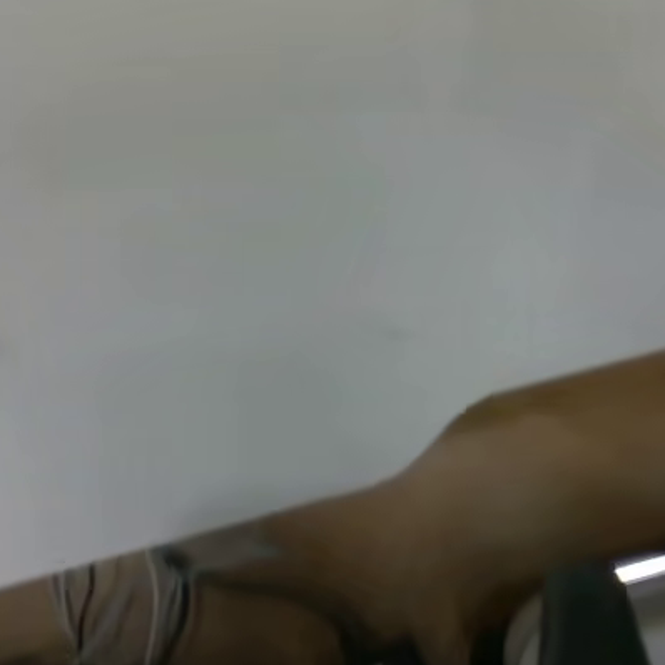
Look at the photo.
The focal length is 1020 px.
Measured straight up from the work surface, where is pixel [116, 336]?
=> Its height is 0.0 centimetres.
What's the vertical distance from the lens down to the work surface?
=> It's 45.8 centimetres up.
